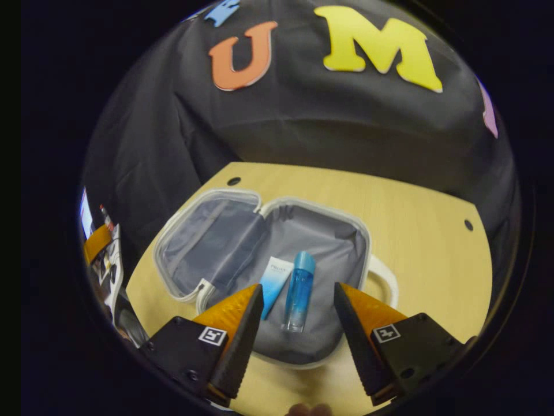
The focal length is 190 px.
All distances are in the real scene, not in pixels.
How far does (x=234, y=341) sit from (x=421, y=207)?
0.551 meters

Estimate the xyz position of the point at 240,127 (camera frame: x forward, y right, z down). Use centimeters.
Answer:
(66.6, -14.3, -35.0)

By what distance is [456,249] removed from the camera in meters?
0.287

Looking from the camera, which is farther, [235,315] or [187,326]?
[235,315]

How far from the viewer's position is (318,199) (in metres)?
0.527

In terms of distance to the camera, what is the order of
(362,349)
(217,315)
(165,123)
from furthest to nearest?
(165,123)
(217,315)
(362,349)

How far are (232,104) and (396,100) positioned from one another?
0.549m

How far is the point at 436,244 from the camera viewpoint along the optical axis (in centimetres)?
31.6

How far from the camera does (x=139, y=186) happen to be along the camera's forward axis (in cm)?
83.7

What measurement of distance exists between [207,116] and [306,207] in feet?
1.941

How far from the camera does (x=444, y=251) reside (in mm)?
296

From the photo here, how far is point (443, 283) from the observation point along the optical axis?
9.42 inches

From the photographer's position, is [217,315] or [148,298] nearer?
[217,315]

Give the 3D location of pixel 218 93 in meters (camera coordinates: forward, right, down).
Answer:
(0.563, -0.228, -0.487)

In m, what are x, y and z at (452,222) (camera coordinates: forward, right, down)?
(0.349, 0.472, 0.028)

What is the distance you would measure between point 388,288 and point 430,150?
51.8 cm

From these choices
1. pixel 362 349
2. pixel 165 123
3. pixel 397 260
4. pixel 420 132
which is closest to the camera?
pixel 362 349

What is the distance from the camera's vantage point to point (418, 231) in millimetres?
360

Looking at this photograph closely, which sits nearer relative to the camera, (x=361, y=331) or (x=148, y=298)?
(x=361, y=331)

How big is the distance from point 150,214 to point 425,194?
1.282m

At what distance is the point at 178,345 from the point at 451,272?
1.530 ft

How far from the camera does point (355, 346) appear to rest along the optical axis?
7.4 cm

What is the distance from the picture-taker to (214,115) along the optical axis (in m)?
0.631
